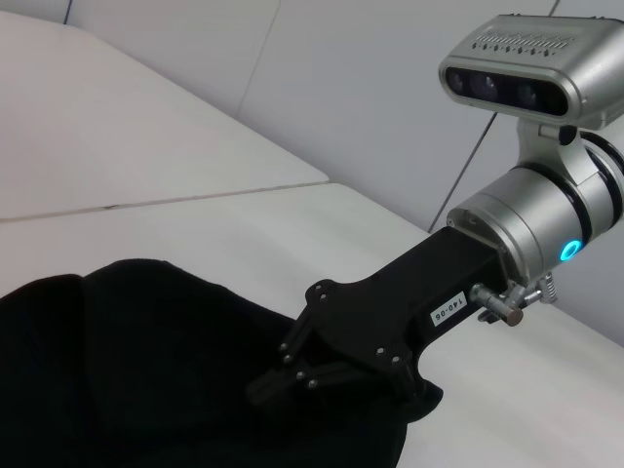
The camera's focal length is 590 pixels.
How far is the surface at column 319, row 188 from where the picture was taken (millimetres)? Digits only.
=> 853
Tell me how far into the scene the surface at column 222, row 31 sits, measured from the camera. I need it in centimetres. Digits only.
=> 99.0
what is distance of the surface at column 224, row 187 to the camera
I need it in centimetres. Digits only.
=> 68.3
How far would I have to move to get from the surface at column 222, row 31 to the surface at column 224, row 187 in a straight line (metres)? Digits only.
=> 0.420
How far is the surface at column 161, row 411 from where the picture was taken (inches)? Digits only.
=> 12.1
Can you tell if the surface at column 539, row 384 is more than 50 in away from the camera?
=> No
